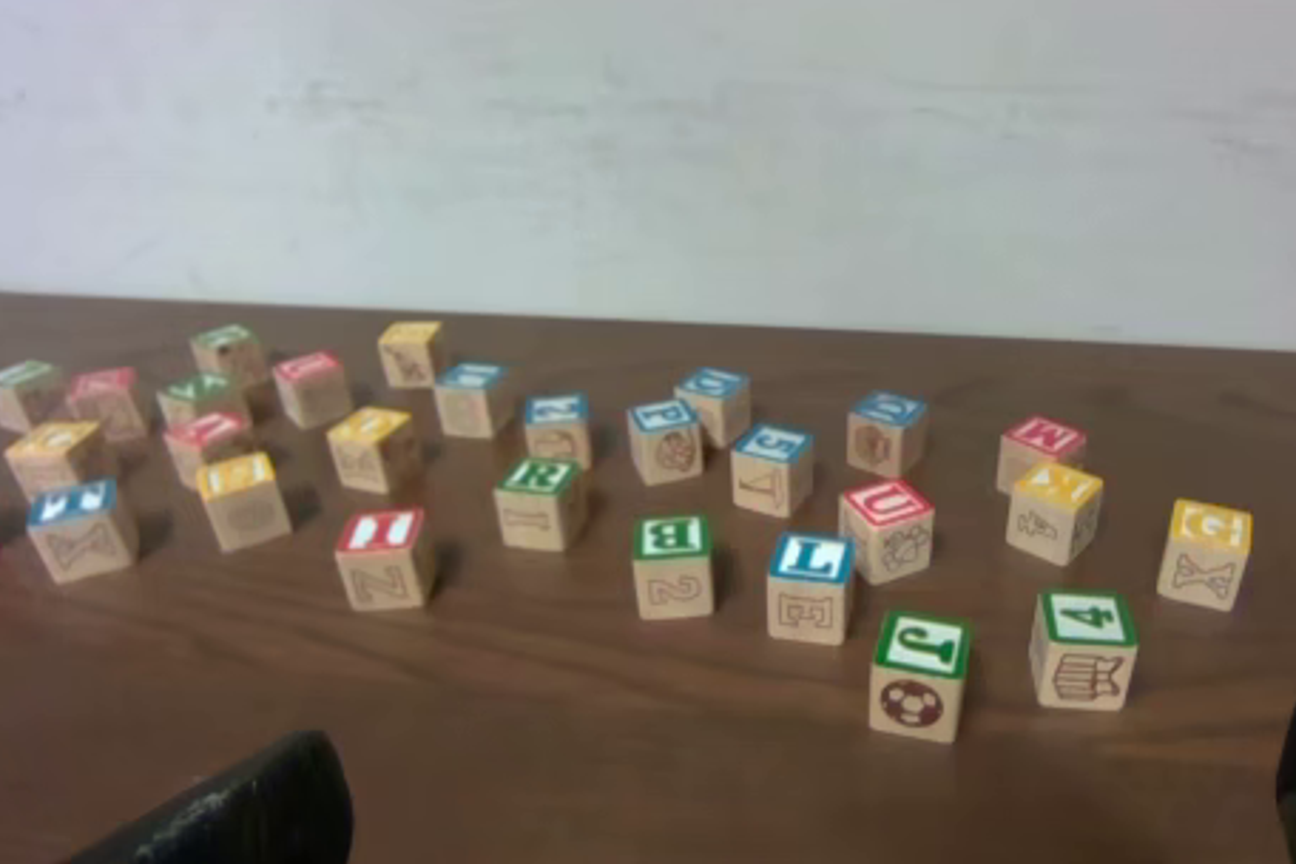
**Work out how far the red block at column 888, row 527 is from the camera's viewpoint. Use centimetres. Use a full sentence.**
From the viewpoint of this photo, the red block at column 888, row 527 is 37.9 centimeters away.

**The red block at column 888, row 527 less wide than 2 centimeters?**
no

